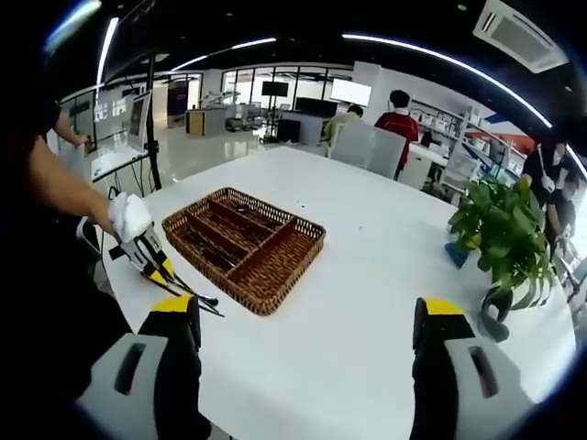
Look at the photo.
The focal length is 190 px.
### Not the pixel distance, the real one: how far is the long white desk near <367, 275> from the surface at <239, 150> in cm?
Somewhere around 377.2 centimeters.

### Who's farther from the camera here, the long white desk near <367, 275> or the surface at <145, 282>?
Looks like the long white desk near <367, 275>.

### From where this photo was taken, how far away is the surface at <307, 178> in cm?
The camera is 84.4 centimeters from the surface at <307, 178>.

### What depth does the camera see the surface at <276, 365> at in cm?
About 23.1 centimeters from the camera.

